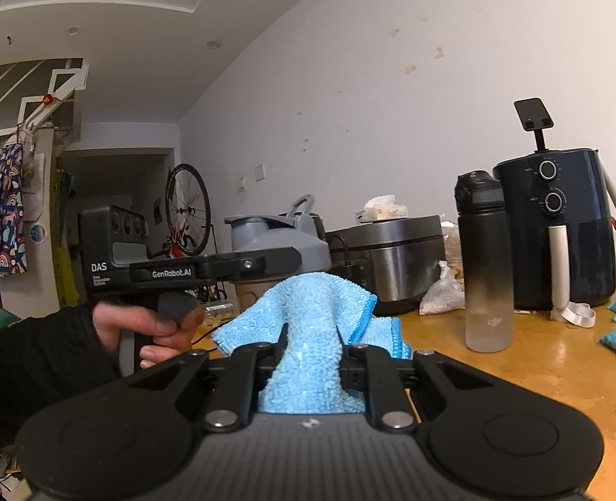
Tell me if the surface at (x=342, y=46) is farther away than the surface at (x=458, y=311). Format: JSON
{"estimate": true}
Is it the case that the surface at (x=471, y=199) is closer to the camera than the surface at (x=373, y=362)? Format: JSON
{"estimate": false}
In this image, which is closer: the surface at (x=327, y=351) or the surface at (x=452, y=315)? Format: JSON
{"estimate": "surface at (x=327, y=351)"}
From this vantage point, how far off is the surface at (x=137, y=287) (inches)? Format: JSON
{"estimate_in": 7.9}
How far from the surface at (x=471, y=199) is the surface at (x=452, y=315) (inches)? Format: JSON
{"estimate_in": 11.5}
